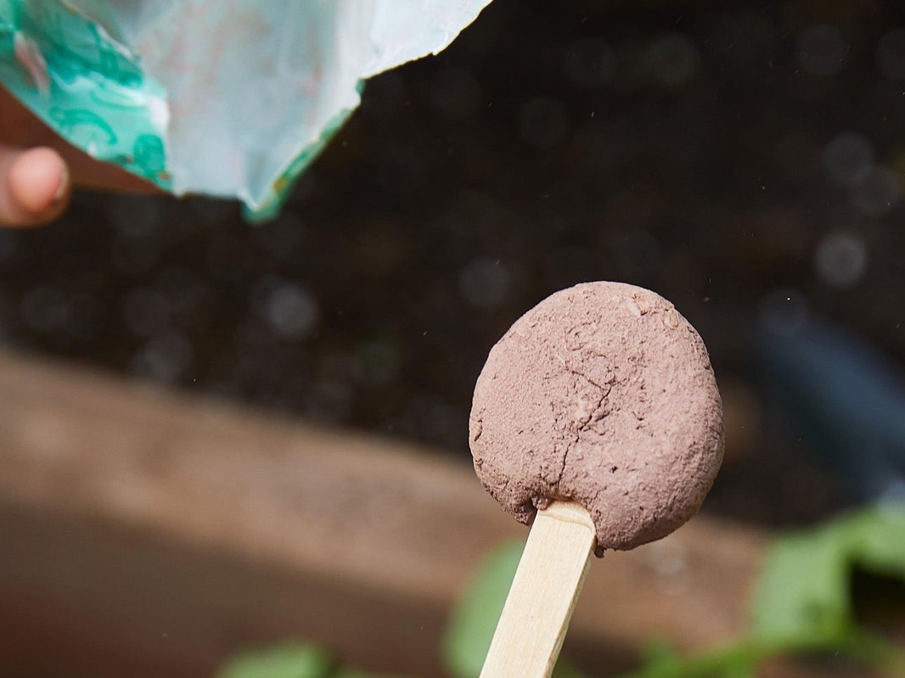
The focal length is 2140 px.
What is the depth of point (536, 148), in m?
0.543
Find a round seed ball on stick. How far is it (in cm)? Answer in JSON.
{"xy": [580, 492], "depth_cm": 32.0}
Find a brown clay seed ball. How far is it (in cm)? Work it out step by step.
Position in the image: (600, 412)
Opposite edges: (508, 331), (702, 501)
Span in pixels = √((702 - 508)² + (501 - 331)²) = 258 px
True span ≈ 3.9 cm
Depth = focal length × true span / span in pixels = 2140 × 3.9 / 258 = 32.3 cm
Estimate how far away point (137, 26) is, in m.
0.373
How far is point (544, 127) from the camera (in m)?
0.533
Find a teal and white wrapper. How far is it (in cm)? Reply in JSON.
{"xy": [233, 15], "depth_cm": 36.8}
